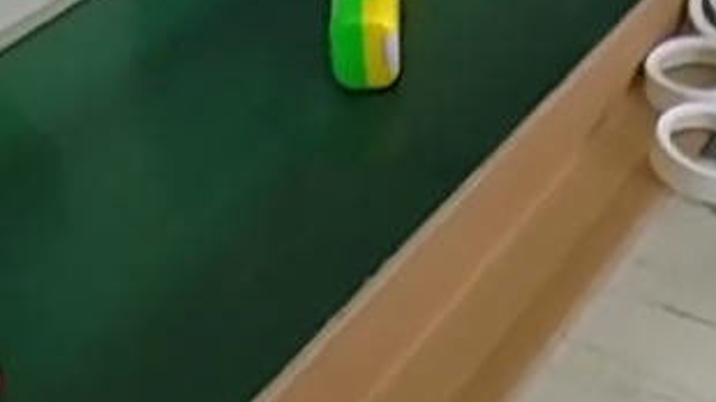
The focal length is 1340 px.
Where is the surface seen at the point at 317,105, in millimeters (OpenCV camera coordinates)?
(-19, -47, 664)

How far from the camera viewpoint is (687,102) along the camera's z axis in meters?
0.59

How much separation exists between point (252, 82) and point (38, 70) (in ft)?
0.36

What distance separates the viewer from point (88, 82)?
683mm

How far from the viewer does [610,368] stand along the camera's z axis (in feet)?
1.58

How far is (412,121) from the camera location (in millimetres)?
670

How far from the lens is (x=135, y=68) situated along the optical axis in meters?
0.69

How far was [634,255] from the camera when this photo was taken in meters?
0.53

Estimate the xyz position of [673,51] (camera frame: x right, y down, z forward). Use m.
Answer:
(0.150, -0.071, 0.630)

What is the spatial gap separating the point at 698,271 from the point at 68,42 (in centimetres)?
35.6

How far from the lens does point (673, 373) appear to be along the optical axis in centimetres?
48.0

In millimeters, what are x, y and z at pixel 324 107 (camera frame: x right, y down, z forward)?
(-16, -46, 662)

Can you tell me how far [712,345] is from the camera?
19.30 inches

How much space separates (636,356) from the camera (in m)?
0.49
